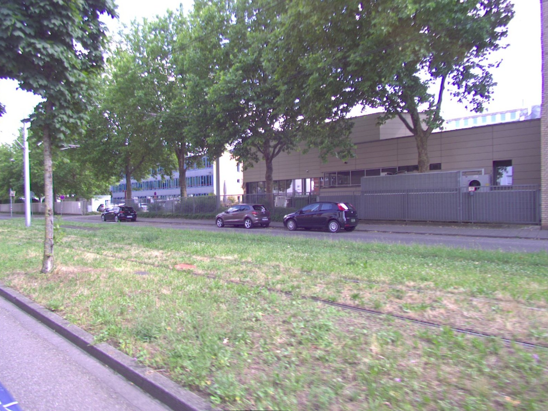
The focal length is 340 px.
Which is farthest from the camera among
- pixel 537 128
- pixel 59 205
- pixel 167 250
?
pixel 59 205

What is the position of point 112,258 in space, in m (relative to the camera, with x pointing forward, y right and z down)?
(8.70, -4.22, 1.34)

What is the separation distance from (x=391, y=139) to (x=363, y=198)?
4714mm

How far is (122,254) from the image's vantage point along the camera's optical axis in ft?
31.8

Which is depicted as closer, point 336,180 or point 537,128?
point 537,128

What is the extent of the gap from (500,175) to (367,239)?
1310 centimetres

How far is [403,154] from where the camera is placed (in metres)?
21.8

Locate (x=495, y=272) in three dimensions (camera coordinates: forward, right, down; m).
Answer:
(6.57, 4.07, 1.20)

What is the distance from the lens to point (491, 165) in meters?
19.0

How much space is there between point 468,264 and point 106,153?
37.1 metres

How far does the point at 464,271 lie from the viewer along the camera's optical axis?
268 inches

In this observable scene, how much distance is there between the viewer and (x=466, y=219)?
1711cm

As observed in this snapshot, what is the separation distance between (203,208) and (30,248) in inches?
786

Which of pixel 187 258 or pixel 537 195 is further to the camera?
pixel 537 195

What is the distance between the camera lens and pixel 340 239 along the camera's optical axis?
14013 mm

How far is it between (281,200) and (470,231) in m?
15.0

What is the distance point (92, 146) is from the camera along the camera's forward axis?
135 ft

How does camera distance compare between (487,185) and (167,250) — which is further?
(487,185)

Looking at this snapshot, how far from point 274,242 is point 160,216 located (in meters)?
23.9

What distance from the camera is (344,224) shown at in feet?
52.3

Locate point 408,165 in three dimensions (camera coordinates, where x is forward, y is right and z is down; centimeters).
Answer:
(2164, 825, -241)

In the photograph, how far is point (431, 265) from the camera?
24.9 ft

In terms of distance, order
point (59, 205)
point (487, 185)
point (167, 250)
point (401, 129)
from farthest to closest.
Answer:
point (59, 205) > point (401, 129) > point (487, 185) > point (167, 250)
